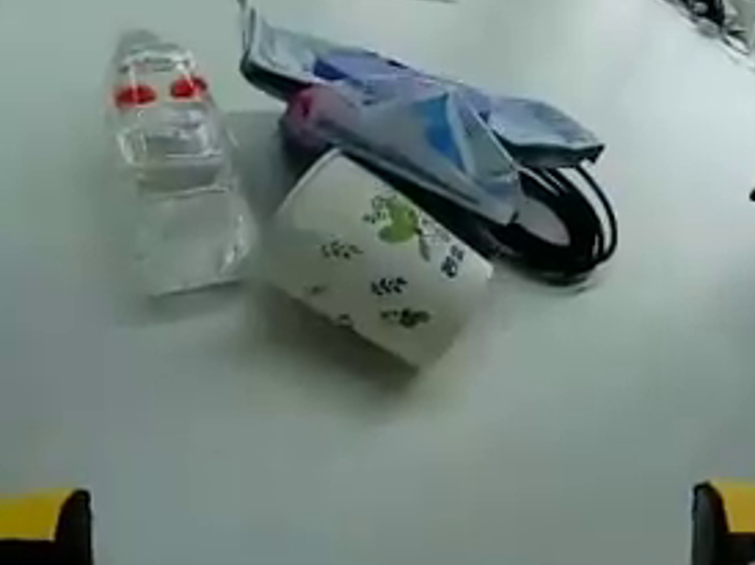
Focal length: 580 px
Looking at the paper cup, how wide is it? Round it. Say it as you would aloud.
five centimetres
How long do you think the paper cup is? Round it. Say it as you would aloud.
eight centimetres
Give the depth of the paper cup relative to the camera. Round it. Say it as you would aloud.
twenty-one centimetres
